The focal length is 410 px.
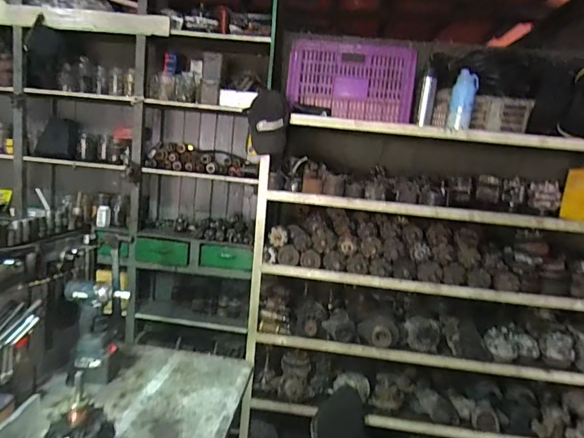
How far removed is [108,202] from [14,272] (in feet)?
4.376

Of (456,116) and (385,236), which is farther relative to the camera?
(385,236)

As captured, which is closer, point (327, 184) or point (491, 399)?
point (327, 184)

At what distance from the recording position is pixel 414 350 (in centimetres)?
186.6

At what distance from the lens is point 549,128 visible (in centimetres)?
166.4

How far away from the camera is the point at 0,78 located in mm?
2155

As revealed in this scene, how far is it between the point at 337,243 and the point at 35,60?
5.940ft

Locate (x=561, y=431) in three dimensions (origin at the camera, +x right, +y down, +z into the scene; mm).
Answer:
(1293, 1018, 1949)

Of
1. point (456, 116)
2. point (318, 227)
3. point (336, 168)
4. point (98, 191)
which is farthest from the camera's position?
point (98, 191)

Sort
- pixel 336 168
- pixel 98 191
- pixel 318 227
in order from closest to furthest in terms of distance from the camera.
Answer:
pixel 318 227 < pixel 336 168 < pixel 98 191

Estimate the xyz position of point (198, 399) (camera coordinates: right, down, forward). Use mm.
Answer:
(-272, 524, 1184)

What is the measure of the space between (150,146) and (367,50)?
1.304 m

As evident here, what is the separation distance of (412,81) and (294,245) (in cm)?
83.9

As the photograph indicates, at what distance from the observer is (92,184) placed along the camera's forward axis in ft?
7.493

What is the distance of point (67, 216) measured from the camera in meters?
1.234

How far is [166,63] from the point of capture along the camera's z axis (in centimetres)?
209.3

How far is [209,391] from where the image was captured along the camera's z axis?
1.231m

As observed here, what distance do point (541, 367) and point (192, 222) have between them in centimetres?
189.8

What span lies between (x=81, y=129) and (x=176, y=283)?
1014mm

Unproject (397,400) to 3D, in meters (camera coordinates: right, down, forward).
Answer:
(0.500, 0.863, 1.938)

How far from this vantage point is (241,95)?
1.911 meters

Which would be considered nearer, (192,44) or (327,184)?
(327,184)

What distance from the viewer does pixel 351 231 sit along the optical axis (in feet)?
6.138
